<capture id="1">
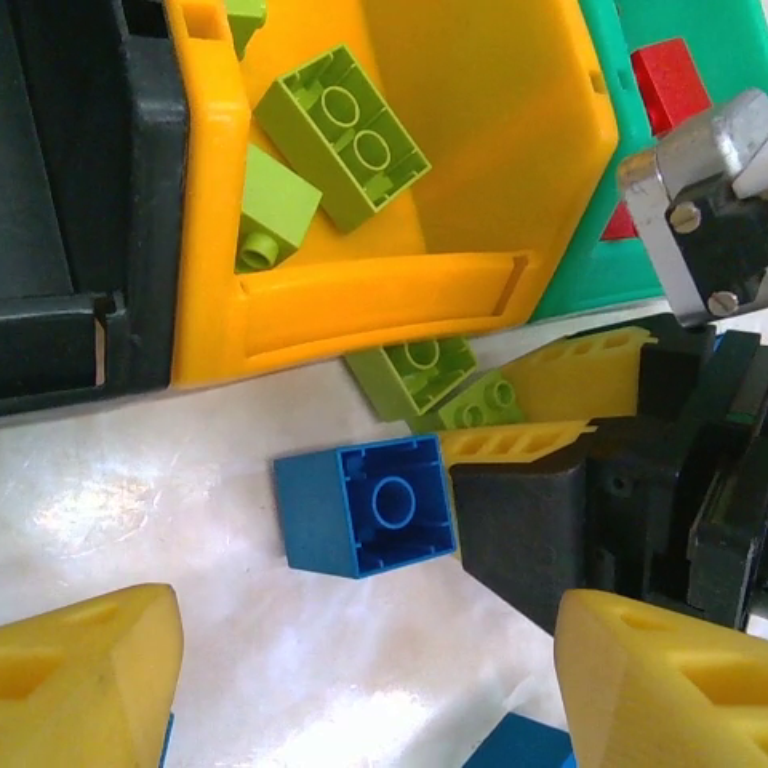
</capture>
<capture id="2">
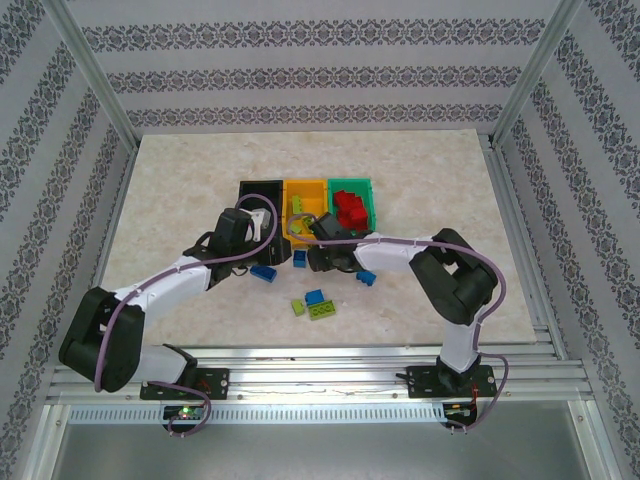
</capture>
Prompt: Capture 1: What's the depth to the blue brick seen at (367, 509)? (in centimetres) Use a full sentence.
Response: The blue brick seen at (367, 509) is at a depth of 16.4 cm.

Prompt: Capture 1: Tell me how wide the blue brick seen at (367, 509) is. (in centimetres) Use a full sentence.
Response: A gripper closing on the blue brick seen at (367, 509) needs an opening of about 3.3 cm.

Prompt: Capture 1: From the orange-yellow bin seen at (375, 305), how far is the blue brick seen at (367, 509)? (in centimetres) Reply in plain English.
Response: Straight-line distance, the orange-yellow bin seen at (375, 305) to the blue brick seen at (367, 509): 5.4 cm.

